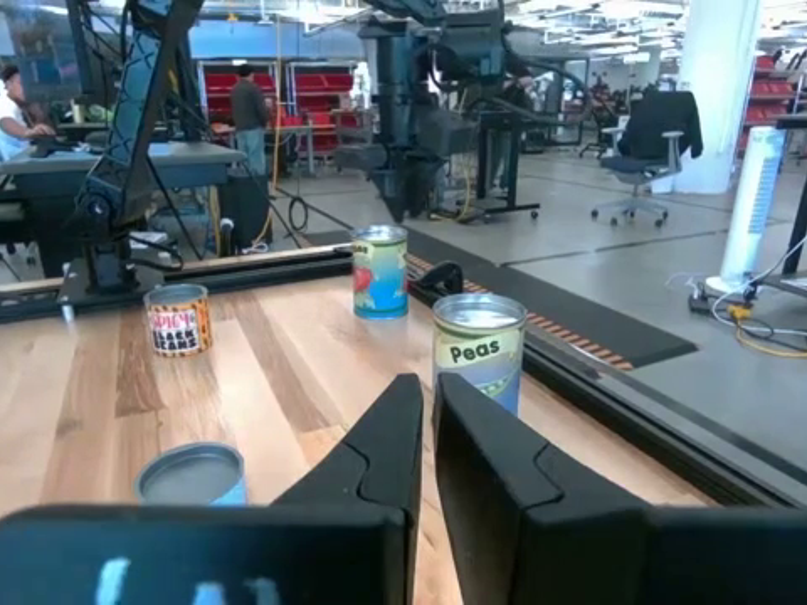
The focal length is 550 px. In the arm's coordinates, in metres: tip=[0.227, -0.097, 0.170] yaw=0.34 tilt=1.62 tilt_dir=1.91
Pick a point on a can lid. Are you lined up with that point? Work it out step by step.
Can lid: pixel (483, 311)
Where the gripper would land, going straight down: below the image
Error right in the image ≈ 0.062 m
Error up in the image ≈ 0.277 m
Image right, in the arm's axes = (cos(yaw), sin(yaw)) = (cos(0.34), sin(0.34)) = (0.943, 0.333)
Image up, in the arm's axes = (-sin(yaw), cos(yaw)) = (-0.333, 0.943)
Move = error right * image right + error up * image up = 0.062 * (0.943, 0.333) + 0.277 * (-0.333, 0.943) = (-0.034, 0.282) m
Target = tip + move = (0.227, -0.097) + (-0.034, 0.282) = (0.193, 0.185) m
Distance to move = sqrt((-0.034)^2 + 0.282^2) = 0.284 m
Lined up (within 0.02 m)? 0.284 >= 0.02, so no
